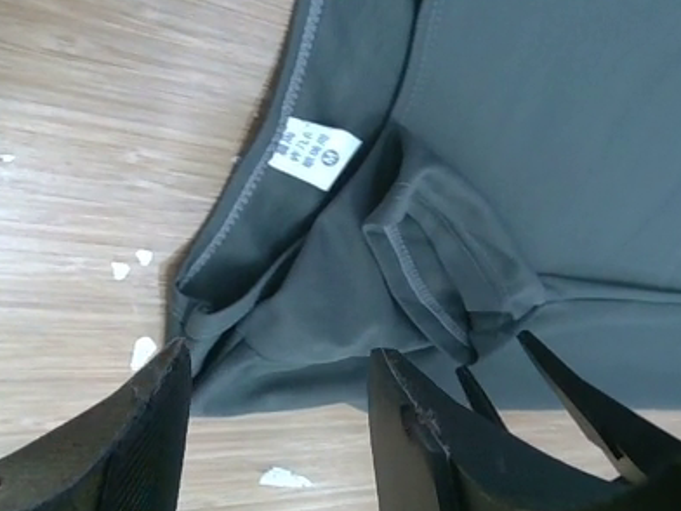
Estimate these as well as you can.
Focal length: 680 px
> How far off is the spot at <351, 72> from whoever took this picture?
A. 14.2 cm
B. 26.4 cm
B.
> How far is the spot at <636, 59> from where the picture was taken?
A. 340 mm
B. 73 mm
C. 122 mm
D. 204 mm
A.
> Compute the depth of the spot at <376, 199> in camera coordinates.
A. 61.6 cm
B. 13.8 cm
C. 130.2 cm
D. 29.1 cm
D.
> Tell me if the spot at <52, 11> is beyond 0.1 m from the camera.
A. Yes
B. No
A.
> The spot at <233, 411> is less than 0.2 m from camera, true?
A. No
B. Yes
A.
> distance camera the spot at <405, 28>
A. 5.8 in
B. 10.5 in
B.
